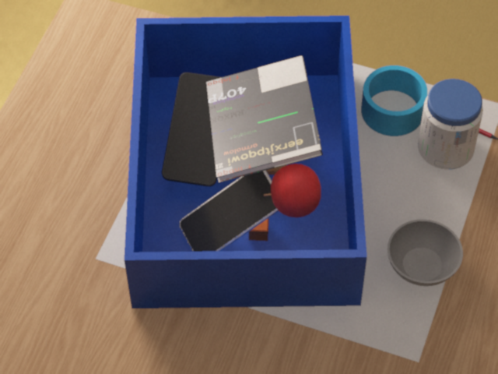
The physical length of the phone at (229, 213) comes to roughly 0.5 ft.
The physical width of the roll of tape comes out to 0.3 ft.
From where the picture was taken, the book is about 5.7 ft away.
